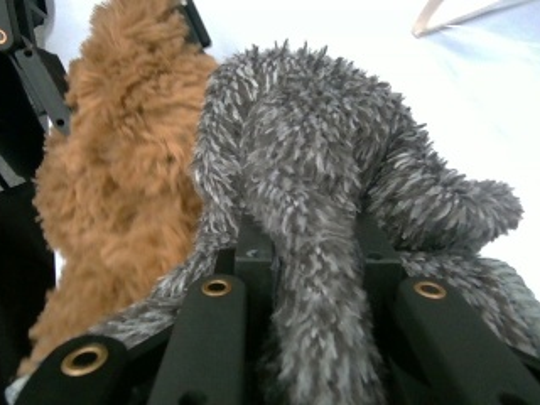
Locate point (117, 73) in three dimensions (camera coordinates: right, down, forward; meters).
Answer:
(-0.071, -0.060, 0.168)

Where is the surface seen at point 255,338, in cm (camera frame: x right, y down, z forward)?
(-0.3, 2.8, 7.5)

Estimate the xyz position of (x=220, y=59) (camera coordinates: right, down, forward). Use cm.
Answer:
(-4.1, -11.8, 30.3)

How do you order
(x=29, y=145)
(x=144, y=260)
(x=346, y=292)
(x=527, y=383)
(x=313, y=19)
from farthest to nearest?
(x=29, y=145)
(x=313, y=19)
(x=144, y=260)
(x=346, y=292)
(x=527, y=383)

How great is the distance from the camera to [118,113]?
0.166 m

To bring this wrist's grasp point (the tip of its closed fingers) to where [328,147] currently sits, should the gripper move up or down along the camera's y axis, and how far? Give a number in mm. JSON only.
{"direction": "up", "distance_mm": 20}

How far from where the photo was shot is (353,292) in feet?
0.234

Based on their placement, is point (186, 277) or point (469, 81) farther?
point (469, 81)

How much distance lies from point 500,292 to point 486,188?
2.6 centimetres

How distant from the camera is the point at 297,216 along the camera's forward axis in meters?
0.081

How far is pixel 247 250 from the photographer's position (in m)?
0.078

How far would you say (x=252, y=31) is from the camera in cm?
31.5

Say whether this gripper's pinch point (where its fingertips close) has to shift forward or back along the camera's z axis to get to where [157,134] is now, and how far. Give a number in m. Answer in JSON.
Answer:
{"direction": "forward", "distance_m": 0.054}

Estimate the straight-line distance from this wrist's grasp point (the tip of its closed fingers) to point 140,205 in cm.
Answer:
8.5

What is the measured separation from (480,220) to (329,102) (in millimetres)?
51

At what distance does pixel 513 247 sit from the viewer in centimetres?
20.9

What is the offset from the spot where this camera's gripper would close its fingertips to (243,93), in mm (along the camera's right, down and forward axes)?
(-16, -43, 10)

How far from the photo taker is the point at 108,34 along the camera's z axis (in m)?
0.171

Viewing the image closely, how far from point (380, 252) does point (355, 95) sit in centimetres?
5.8

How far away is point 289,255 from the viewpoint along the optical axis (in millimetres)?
77

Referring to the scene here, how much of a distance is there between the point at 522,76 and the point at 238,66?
0.237 metres

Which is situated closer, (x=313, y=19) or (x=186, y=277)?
(x=186, y=277)

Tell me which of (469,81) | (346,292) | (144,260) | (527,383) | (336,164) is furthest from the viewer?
(469,81)

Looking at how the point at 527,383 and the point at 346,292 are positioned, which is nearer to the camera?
the point at 527,383

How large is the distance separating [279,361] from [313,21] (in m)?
0.311

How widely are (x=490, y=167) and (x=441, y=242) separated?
0.170m

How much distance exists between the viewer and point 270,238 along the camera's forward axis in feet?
0.270
